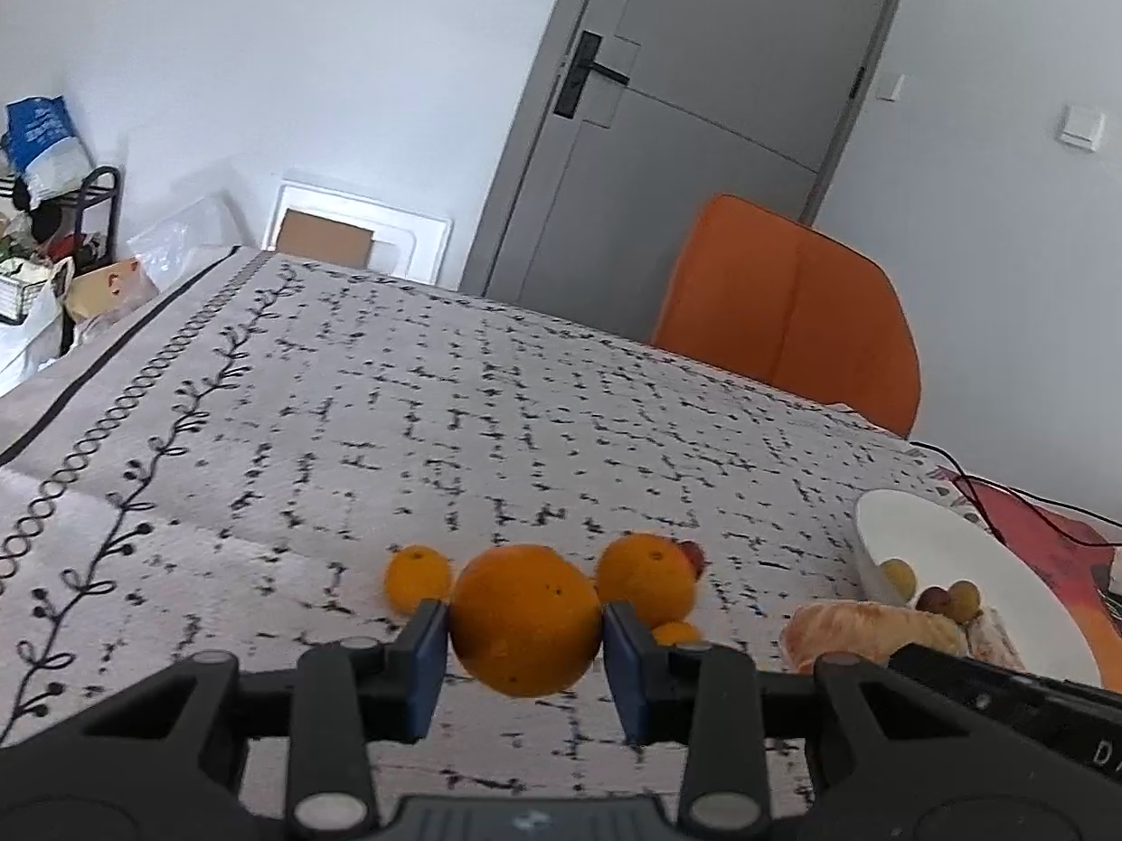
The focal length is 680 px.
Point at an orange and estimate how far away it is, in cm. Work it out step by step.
Position in the image: (523, 609)
Edge pixels: (525, 545), (525, 696)
Size in pixels = 696 − 545 = 151 px
Actual size ≈ 3.3 cm
Depth = focal length × actual size / size in pixels = 680 × 3.3 / 151 = 14.9 cm
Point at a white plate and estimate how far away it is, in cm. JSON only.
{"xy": [939, 543], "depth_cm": 39.5}
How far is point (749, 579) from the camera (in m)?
0.328
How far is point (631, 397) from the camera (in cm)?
47.0
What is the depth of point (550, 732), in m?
0.210
